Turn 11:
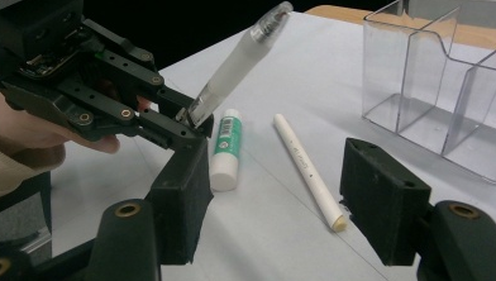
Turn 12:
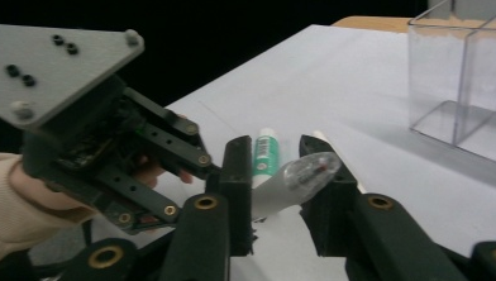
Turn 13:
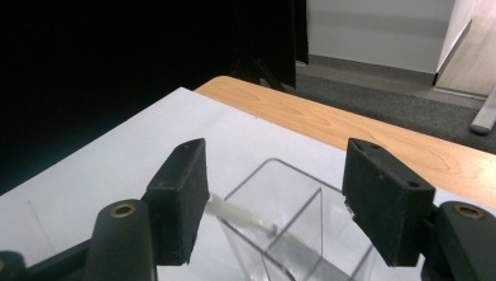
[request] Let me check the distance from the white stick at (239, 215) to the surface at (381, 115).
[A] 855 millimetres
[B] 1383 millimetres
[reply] B
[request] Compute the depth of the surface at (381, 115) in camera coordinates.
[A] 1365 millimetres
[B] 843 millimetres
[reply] A
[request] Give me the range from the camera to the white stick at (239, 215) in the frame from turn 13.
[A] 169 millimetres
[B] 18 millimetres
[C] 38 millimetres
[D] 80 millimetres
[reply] A
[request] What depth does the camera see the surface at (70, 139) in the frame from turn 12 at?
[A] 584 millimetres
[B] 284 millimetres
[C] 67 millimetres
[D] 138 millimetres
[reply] D
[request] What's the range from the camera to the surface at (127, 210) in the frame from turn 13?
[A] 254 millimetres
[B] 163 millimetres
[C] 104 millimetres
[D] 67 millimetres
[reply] D
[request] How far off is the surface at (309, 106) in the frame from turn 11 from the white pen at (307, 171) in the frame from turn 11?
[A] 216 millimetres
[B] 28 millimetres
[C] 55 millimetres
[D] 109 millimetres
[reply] D
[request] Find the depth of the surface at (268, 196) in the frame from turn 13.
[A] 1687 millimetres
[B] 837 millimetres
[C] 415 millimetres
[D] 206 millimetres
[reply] D
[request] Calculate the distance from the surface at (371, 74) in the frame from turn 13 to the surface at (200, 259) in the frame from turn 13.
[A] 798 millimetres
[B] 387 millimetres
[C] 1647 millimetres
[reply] C
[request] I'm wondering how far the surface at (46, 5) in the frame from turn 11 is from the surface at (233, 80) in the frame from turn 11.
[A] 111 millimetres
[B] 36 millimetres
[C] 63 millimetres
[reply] A
